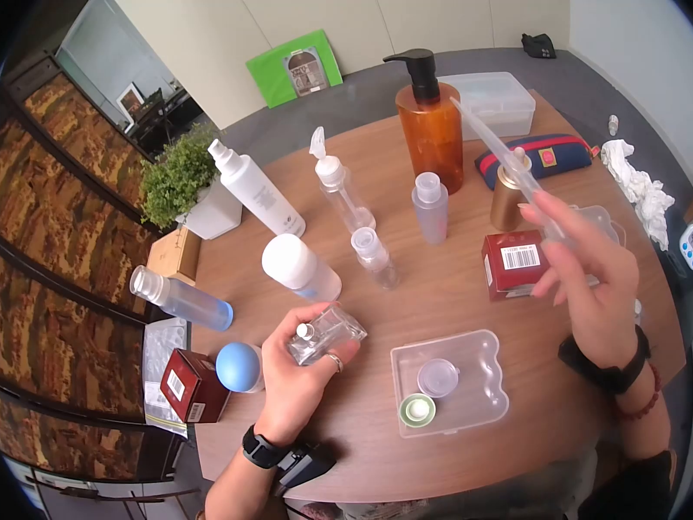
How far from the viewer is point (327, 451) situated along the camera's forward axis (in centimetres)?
23.2

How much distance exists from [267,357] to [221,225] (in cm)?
29.5

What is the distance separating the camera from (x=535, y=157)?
270 millimetres

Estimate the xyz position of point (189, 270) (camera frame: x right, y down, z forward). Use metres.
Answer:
(-0.292, 0.018, 0.433)

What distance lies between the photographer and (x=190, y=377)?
26.9 cm

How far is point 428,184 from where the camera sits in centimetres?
23.1

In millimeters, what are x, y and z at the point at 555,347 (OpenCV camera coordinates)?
(227, 96, 211)

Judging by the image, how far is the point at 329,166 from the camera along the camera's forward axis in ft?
0.810

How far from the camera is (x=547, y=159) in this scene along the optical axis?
0.261 metres

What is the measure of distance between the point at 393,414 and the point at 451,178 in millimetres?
291

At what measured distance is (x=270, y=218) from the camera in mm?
329

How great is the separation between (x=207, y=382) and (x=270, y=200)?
27.3 centimetres

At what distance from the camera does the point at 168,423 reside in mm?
330

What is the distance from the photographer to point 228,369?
0.279m

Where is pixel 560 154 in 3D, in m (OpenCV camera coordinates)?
(0.290, -0.145, 0.254)

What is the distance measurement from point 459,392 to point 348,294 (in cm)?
17.3
